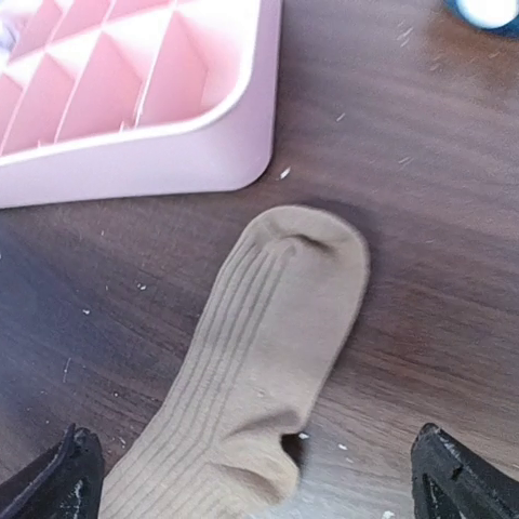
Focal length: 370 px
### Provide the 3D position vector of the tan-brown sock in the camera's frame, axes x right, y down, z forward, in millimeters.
[-23, 114, 185]

